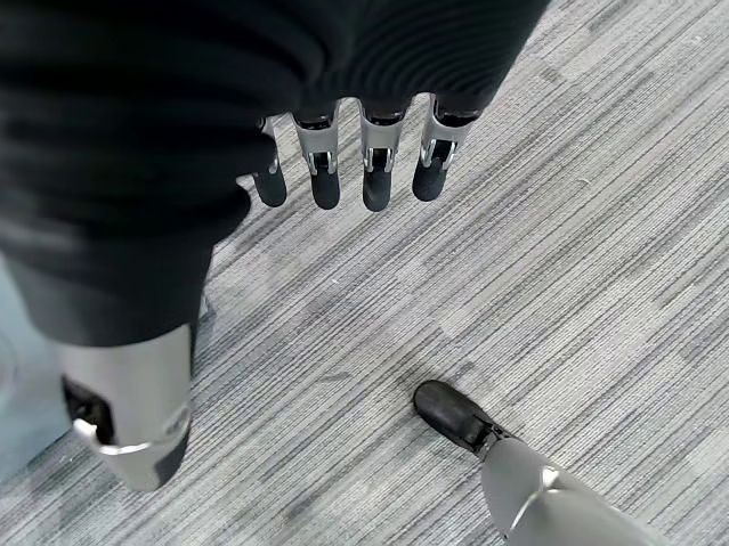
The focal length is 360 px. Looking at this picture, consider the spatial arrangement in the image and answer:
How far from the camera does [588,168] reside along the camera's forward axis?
641 millimetres

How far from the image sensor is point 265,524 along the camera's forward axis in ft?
1.770

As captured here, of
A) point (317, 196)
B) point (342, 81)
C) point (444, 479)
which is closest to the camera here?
point (342, 81)

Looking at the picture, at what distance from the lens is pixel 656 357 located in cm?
58.0

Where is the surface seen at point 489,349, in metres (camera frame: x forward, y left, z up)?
(0.586, -0.201, -0.123)

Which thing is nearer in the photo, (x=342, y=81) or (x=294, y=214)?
(x=342, y=81)

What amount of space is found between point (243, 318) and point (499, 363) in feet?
1.410

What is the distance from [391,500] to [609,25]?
91.0 cm

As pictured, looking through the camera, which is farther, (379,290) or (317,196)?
(379,290)

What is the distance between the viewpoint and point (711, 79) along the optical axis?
661 mm

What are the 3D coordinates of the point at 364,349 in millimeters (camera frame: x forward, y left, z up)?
(589, 0, -126)

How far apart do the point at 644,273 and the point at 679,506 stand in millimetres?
354

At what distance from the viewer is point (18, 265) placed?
1.75 inches

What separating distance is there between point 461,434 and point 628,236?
1.381ft

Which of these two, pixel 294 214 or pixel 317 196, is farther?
pixel 294 214

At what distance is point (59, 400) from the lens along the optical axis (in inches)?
20.03

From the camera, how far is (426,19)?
6.9 cm

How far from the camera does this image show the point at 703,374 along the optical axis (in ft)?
1.877

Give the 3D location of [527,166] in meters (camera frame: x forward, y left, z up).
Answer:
(0.647, -0.279, 0.182)

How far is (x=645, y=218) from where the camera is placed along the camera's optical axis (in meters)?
0.620

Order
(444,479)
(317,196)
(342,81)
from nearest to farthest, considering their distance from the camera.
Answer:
1. (342,81)
2. (317,196)
3. (444,479)

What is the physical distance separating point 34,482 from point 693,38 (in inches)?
55.11

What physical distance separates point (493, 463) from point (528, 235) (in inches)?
14.21
